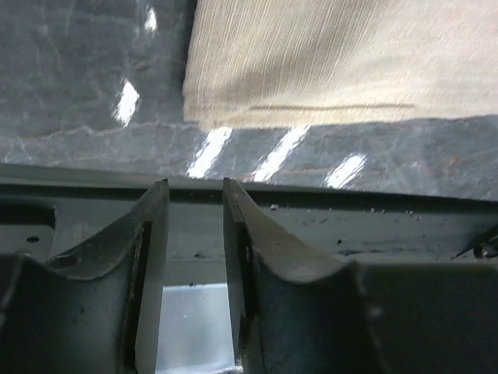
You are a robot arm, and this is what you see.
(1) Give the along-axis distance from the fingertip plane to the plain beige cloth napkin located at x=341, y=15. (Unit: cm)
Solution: 4.3
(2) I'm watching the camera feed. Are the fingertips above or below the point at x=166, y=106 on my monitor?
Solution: Below
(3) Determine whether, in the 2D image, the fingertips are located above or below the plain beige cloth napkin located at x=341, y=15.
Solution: Below
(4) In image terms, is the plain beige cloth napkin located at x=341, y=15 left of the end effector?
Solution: No
